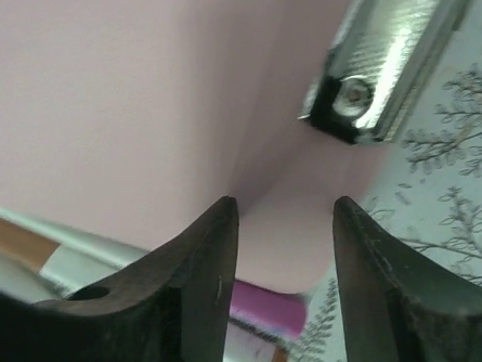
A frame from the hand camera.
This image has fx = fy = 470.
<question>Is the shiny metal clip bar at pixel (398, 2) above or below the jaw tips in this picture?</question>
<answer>above</answer>
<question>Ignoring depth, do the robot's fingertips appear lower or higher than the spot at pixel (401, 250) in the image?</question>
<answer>higher</answer>
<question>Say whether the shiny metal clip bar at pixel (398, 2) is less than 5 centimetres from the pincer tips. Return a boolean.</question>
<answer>false</answer>
